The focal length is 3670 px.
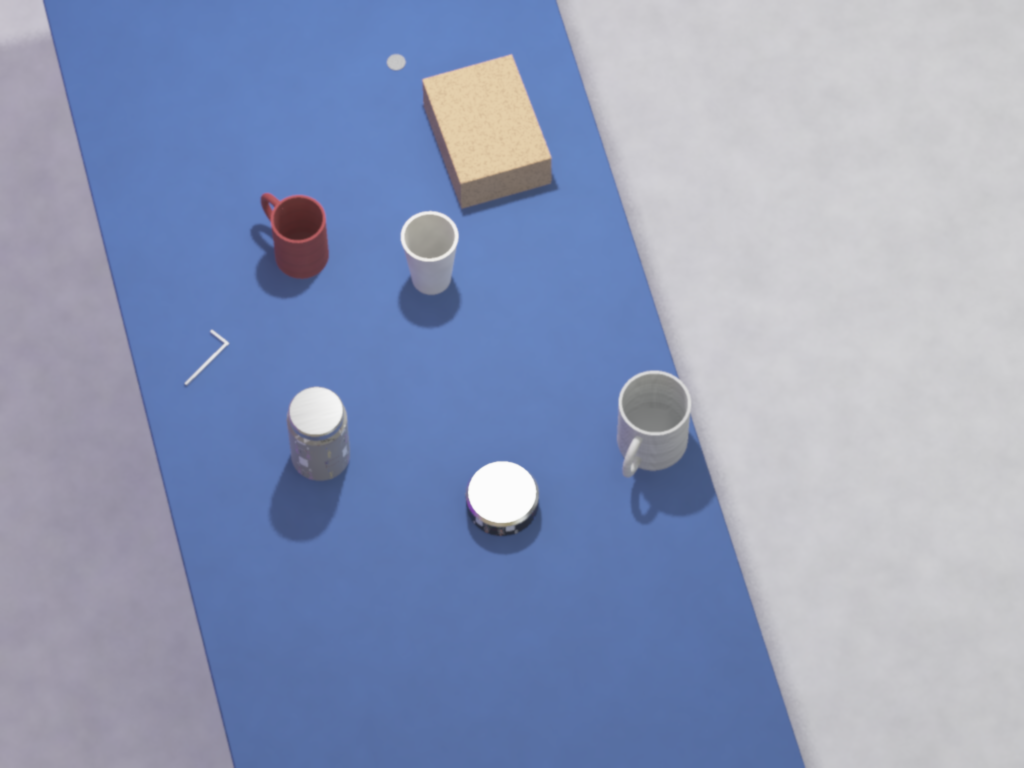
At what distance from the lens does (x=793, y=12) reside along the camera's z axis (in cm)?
539.7

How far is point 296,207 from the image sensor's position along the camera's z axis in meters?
4.40

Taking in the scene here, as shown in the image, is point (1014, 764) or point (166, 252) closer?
point (166, 252)

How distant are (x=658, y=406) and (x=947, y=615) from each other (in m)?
0.80

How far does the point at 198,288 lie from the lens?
4425 millimetres

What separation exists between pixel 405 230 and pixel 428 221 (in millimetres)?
36

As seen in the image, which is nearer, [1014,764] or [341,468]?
[341,468]

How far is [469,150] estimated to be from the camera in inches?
174.83

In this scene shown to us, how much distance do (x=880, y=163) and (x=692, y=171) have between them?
0.27 m

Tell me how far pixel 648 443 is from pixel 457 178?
0.43 m

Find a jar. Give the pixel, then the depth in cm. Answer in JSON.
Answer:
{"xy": [318, 434], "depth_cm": 420.3}

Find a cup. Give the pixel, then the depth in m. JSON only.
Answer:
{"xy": [430, 250], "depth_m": 4.418}

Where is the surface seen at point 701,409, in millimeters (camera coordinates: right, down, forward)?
(264, 35, 5100)

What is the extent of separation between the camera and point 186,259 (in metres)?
4.44

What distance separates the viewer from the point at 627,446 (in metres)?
4.29

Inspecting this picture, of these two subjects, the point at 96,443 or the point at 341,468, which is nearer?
the point at 341,468

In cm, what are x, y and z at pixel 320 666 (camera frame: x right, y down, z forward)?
(-21.9, 32.4, 420.1)

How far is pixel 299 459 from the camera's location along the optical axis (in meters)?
4.27

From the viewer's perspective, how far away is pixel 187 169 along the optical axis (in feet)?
14.77
